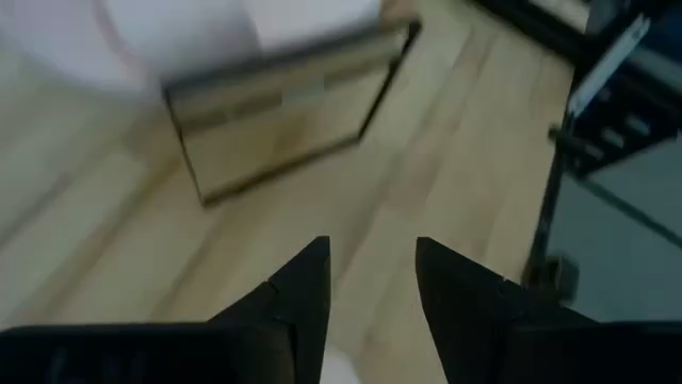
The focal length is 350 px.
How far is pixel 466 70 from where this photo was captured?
21.49 inches

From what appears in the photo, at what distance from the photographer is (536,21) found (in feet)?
2.02

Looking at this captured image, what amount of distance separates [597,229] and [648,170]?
0.58 metres

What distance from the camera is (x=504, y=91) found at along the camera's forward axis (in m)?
0.56

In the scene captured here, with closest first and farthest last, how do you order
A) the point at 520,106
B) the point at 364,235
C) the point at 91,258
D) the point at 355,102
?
the point at 91,258 < the point at 364,235 < the point at 355,102 < the point at 520,106

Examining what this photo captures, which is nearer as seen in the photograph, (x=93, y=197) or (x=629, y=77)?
(x=93, y=197)

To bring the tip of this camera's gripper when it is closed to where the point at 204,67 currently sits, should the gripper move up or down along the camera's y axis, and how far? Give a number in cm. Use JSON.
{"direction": "up", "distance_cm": 9.7}

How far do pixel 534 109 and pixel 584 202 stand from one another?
125.7cm

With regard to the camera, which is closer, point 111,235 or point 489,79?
point 111,235

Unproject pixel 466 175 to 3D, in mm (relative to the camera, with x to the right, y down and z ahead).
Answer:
(167, -27, 467)

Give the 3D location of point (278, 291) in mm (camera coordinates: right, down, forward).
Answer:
(-13, 19, 70)

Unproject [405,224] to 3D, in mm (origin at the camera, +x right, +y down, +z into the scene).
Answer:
(75, 35, 416)

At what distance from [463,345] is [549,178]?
0.52 m

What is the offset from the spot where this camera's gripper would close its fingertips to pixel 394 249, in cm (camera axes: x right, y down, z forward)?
(5.0, 4.3, 29.1)

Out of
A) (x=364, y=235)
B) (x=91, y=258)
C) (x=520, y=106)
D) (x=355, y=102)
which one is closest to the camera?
(x=91, y=258)

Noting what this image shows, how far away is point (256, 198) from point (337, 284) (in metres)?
0.13

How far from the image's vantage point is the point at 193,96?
0.20m

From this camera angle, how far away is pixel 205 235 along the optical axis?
1.145 ft

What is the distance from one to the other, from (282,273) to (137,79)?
0.594 ft

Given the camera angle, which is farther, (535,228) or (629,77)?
(629,77)

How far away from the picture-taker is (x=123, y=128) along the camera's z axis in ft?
1.20

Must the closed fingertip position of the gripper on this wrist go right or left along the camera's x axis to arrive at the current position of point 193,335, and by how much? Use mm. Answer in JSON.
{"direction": "left", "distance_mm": 25}

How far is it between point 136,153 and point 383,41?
275 mm

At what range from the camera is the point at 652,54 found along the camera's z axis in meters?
0.57

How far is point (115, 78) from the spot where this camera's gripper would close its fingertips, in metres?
0.18

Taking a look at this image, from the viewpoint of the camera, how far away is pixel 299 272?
0.08 metres

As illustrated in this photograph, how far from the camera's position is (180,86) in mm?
203
